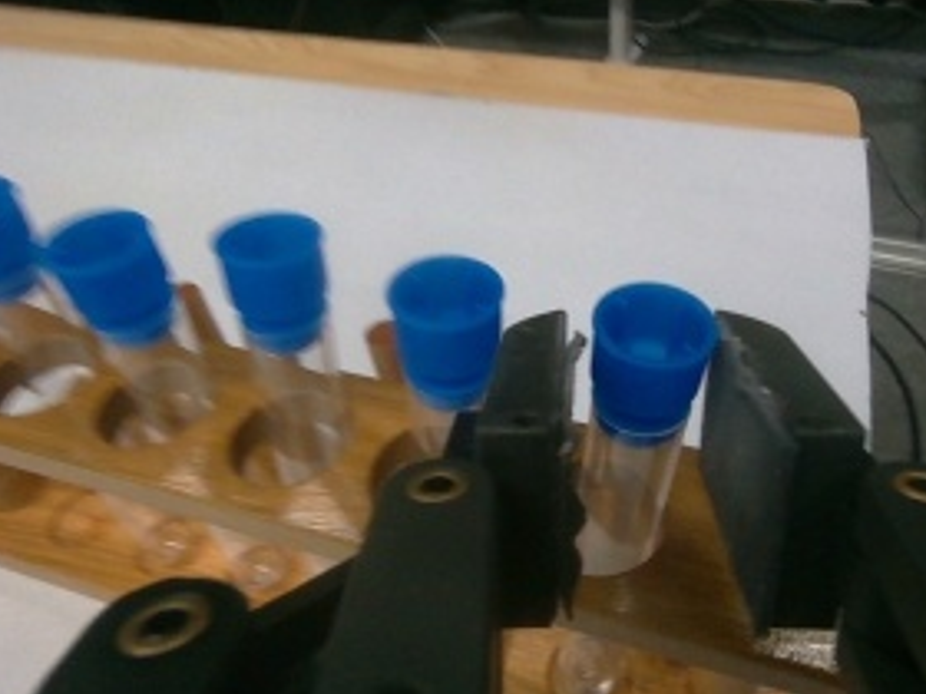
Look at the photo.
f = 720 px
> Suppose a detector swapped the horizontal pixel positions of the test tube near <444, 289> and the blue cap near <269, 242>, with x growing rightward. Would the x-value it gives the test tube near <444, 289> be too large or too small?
too small
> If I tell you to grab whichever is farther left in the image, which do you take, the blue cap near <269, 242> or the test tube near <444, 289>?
the blue cap
